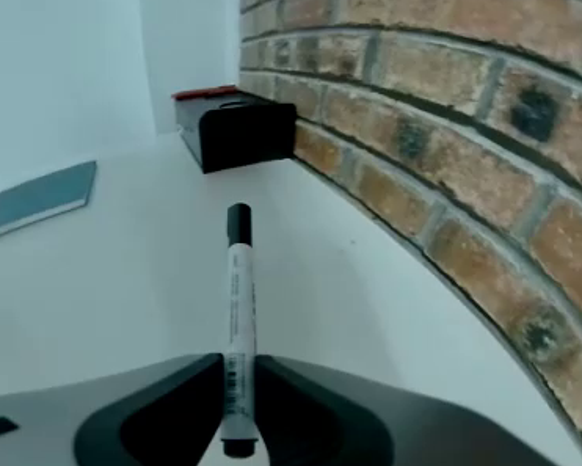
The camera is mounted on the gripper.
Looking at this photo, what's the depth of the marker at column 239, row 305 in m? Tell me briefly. 0.120 m.
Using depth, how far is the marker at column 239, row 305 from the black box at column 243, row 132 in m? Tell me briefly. Around 0.254 m.
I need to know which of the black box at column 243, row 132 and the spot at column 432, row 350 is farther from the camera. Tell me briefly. My answer is the black box at column 243, row 132.
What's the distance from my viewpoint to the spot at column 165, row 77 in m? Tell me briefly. I'd estimate 0.393 m.
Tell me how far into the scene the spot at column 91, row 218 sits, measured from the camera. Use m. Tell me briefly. Approximately 0.211 m.
